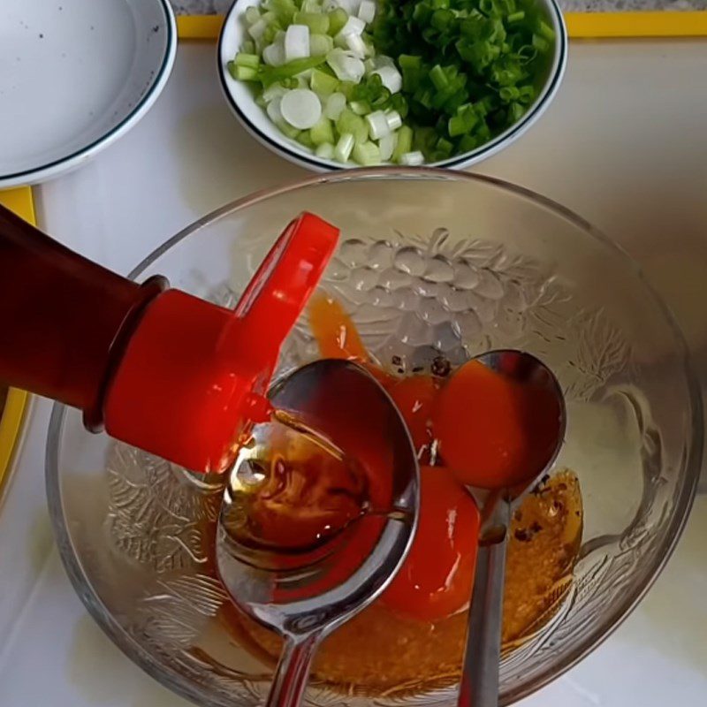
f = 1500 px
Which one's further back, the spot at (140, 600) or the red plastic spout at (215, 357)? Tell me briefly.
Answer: The farther one is the spot at (140, 600).
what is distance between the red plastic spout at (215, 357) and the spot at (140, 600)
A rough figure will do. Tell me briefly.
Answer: Best guess: 0.10 m.
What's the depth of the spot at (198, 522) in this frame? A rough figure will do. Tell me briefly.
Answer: The depth is 0.39 m.
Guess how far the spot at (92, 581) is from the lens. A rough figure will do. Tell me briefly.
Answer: Roughly 0.36 m from the viewpoint.
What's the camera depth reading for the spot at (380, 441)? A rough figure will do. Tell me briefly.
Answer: The camera is 0.37 m from the spot at (380, 441).
